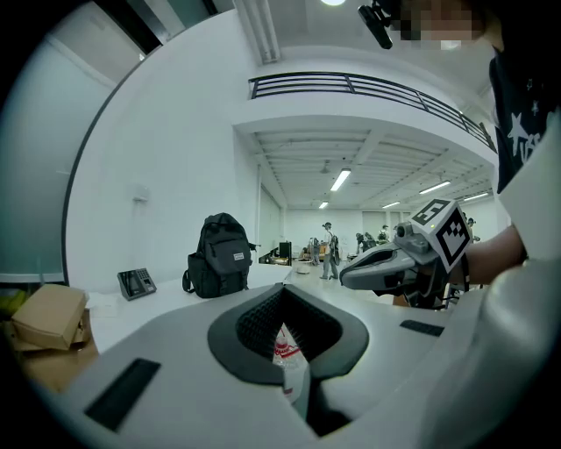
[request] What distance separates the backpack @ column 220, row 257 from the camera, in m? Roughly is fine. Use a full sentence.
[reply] The backpack @ column 220, row 257 is at a depth of 0.55 m.
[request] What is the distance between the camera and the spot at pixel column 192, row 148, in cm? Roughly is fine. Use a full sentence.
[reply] The range from the camera to the spot at pixel column 192, row 148 is 85 cm.
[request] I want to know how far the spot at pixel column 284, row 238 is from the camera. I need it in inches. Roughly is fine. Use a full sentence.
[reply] In camera coordinates, the spot at pixel column 284, row 238 has a depth of 195 in.
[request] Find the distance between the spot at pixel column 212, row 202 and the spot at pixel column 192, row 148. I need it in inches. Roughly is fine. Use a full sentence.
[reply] A straight line from the spot at pixel column 212, row 202 to the spot at pixel column 192, row 148 would be 20 in long.
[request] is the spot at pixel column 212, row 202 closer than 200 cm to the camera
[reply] yes
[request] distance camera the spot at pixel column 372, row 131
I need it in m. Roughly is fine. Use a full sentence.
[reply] Looking through the camera, the spot at pixel column 372, row 131 is about 1.54 m away.
